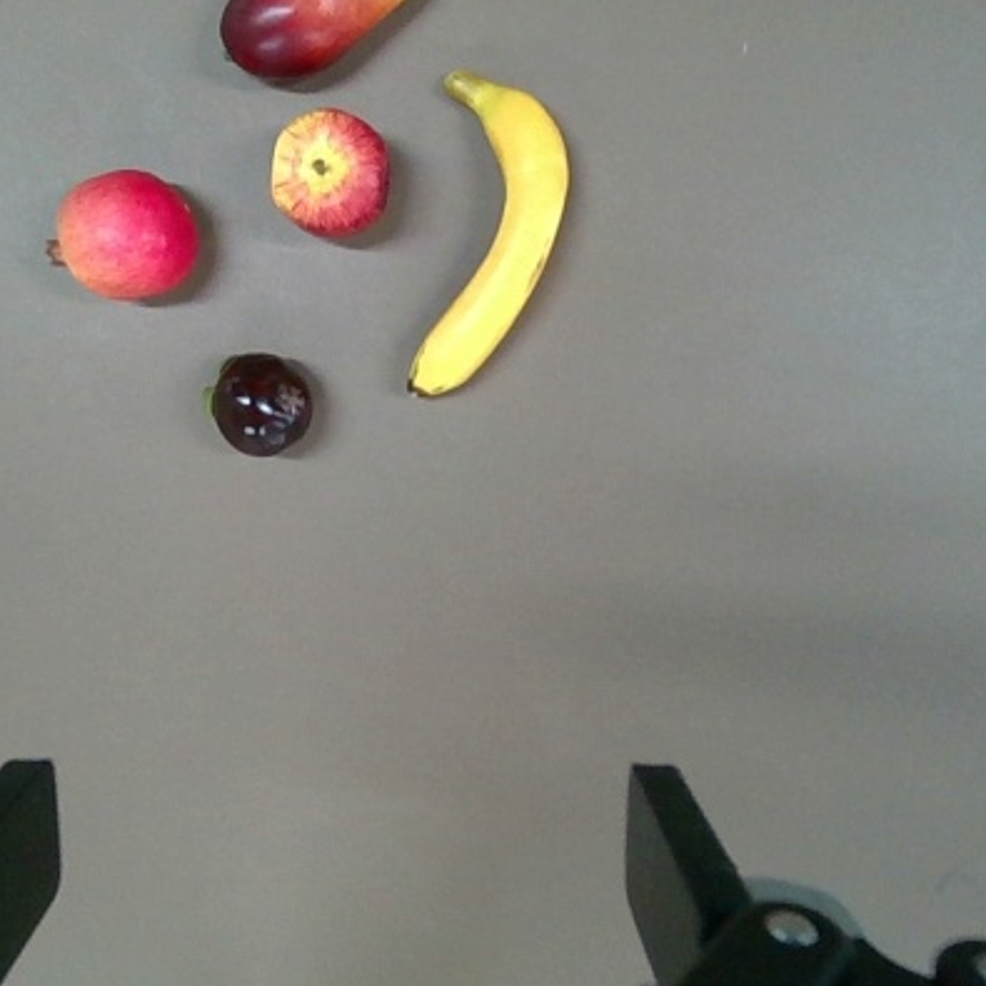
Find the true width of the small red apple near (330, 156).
6.3 centimeters
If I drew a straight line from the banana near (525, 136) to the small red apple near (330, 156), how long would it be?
11.2 centimeters
